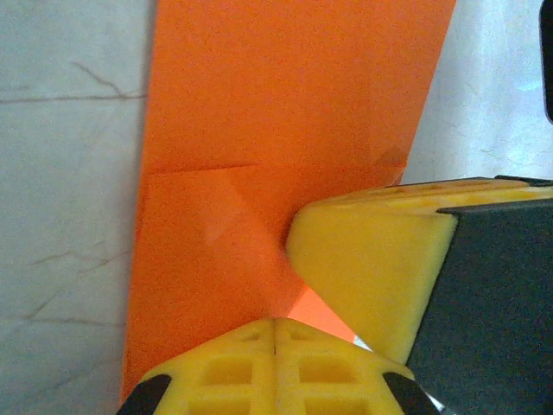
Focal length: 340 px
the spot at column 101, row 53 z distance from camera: 5 cm.
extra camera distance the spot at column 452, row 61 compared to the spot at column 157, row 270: 5 cm.
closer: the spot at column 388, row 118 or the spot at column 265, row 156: The spot at column 265, row 156.
